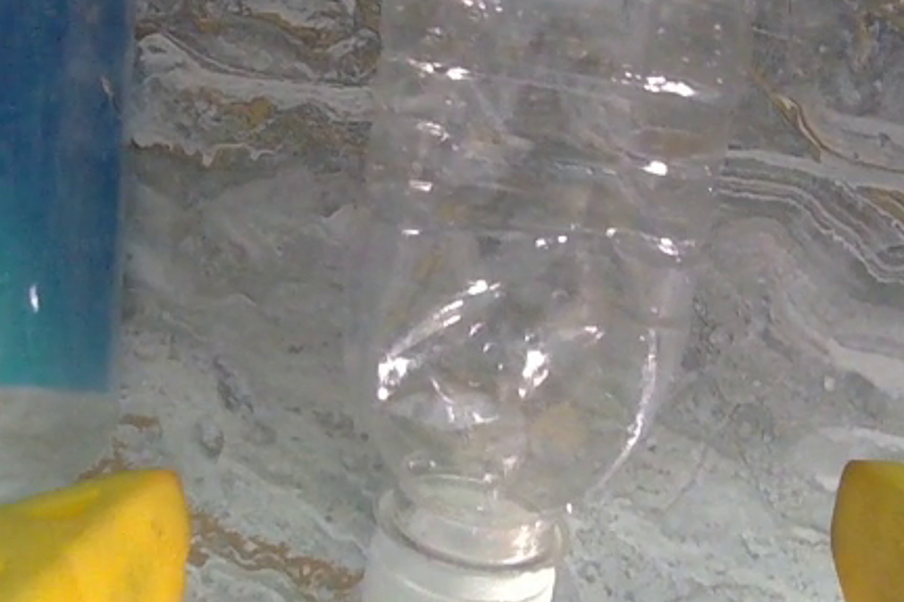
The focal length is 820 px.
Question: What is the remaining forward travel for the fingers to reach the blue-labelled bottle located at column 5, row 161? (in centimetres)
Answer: 7.2

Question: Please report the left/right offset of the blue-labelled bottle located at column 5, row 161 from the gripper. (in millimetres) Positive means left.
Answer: 94

